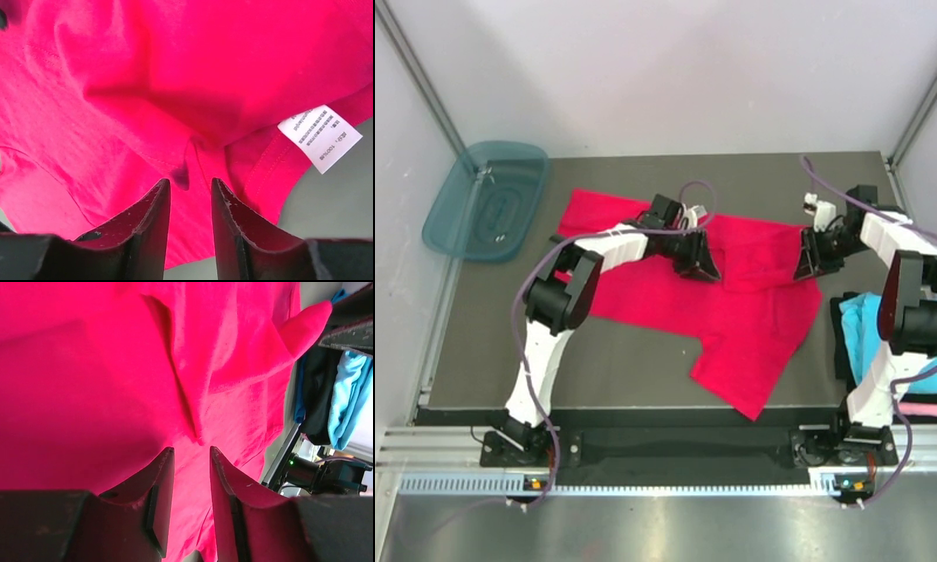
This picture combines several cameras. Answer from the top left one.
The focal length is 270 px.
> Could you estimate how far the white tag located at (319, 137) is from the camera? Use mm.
128
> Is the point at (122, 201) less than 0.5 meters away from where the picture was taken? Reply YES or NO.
YES
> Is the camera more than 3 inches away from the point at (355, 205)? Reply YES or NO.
YES
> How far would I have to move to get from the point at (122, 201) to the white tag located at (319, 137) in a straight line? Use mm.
167
